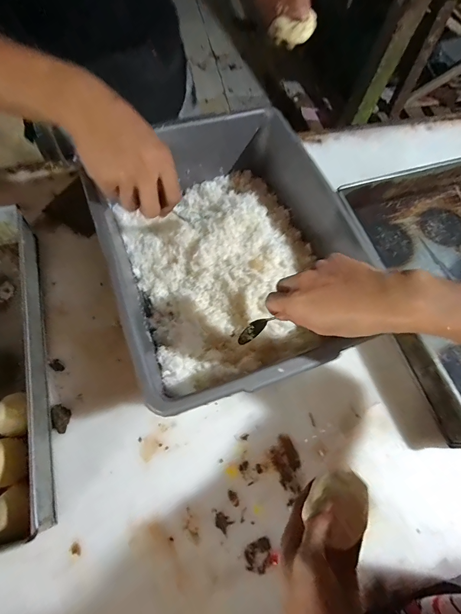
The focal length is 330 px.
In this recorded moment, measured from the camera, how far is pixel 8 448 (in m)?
0.38

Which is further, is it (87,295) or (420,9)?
(420,9)

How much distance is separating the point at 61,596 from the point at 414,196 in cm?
77.3

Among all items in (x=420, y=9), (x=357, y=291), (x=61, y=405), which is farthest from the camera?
(x=420, y=9)

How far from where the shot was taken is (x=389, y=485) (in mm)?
419

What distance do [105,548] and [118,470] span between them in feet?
0.26

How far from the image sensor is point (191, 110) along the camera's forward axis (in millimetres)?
736

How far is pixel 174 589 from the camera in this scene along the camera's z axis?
1.182 ft

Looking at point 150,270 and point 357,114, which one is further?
point 357,114

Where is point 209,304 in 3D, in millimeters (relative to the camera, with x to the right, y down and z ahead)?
(-30, -4, 490)

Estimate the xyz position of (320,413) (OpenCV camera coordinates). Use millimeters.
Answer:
(123, 146, 452)

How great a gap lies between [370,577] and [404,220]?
0.53 meters

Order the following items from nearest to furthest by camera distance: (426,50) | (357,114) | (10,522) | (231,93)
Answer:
(10,522) < (426,50) < (357,114) < (231,93)

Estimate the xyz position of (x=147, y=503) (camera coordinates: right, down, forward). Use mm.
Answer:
(-98, 232, 390)

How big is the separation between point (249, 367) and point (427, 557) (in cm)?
30.3

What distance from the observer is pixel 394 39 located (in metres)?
1.20

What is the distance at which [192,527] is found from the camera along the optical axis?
0.38m

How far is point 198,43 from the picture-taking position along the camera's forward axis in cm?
212.7

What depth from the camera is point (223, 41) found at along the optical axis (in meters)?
2.12

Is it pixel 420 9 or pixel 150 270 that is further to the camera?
pixel 420 9

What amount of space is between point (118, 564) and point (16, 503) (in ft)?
0.43

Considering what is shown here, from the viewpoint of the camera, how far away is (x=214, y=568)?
0.37 metres

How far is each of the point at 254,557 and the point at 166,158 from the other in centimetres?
46.5
